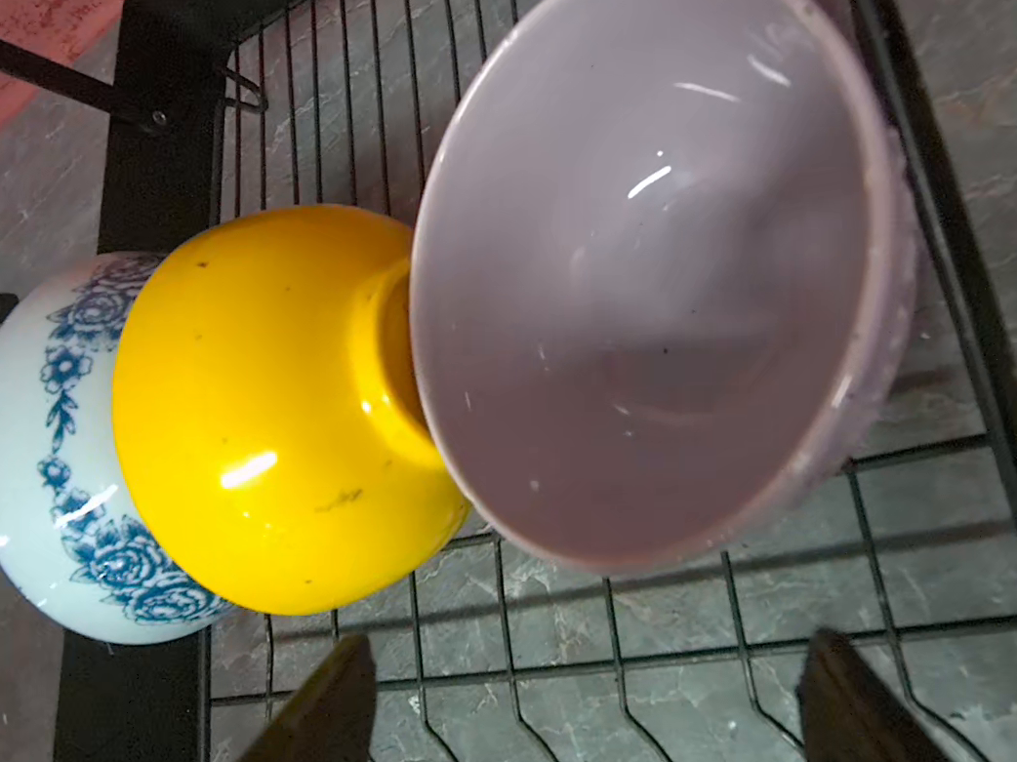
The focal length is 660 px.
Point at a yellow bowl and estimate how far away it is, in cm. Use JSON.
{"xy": [295, 496], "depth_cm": 14.7}
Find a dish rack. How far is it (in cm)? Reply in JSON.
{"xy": [588, 747], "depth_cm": 20.3}
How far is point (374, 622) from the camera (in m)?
0.249
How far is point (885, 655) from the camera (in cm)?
17.2
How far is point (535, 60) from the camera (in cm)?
14.3
